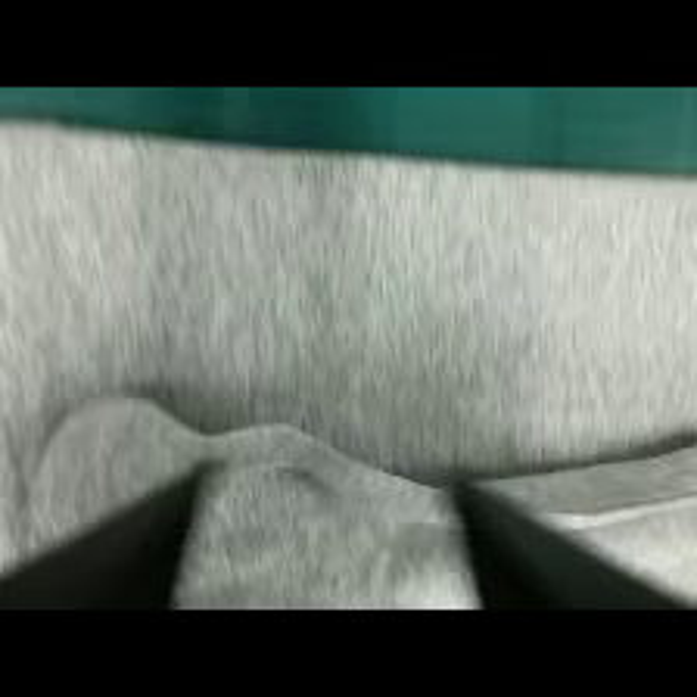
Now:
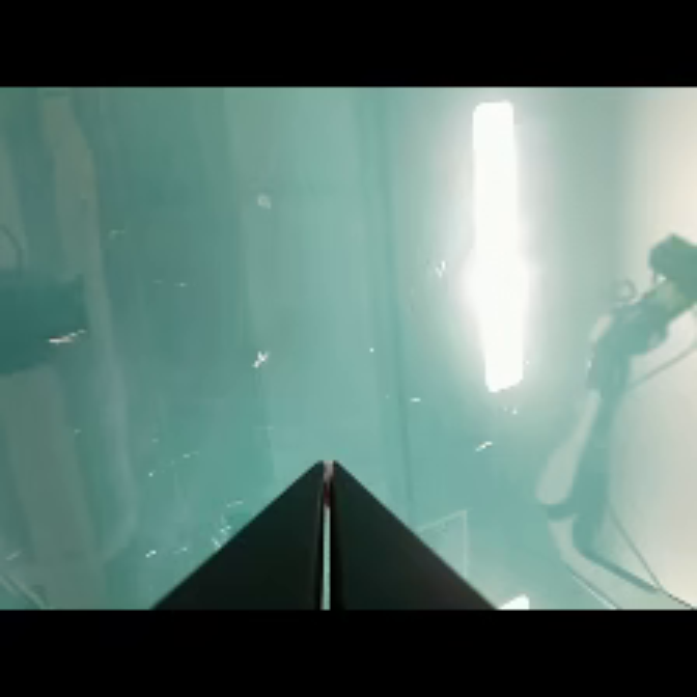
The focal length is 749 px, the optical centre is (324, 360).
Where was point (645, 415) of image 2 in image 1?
out of view
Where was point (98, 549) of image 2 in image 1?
out of view
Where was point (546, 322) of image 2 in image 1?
out of view
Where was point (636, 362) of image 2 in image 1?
out of view
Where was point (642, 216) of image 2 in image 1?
out of view
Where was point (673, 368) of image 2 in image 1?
out of view
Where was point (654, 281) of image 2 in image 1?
out of view
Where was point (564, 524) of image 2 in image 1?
out of view
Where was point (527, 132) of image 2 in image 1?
out of view
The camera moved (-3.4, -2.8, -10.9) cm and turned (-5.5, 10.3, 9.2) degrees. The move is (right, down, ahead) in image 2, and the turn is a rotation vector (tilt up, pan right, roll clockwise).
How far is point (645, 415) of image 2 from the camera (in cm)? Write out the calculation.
Same point in image 1: out of view, so can't triangulate
Estimated depth ≈ 43.8 cm
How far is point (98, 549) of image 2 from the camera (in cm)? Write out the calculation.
Same point in image 1: out of view, so can't triangulate
Estimated depth ≈ 30.5 cm
